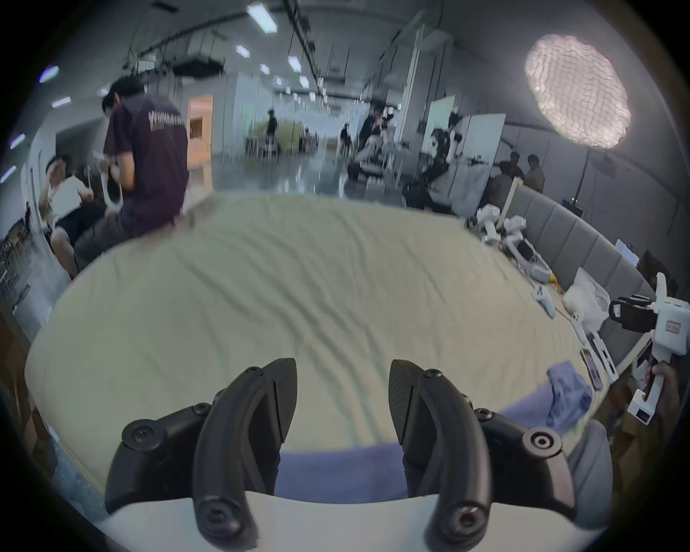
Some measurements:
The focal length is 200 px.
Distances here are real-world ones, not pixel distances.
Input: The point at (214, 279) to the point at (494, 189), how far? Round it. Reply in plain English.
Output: Straight-line distance, the point at (214, 279) to the point at (494, 189): 3.9 m.
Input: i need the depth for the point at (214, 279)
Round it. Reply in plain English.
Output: Measured from the camera, the point at (214, 279) is 0.4 m away.
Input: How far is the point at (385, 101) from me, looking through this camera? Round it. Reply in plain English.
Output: The distance from the camera to the point at (385, 101) is 4.8 m.
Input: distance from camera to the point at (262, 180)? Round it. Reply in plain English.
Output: The point at (262, 180) is at a depth of 3.2 m.
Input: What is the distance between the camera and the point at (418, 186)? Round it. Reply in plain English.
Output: The camera's distance to the point at (418, 186) comes out to 2.5 m.
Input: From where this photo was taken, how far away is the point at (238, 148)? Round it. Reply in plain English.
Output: The camera is separated from the point at (238, 148) by 4.9 m.
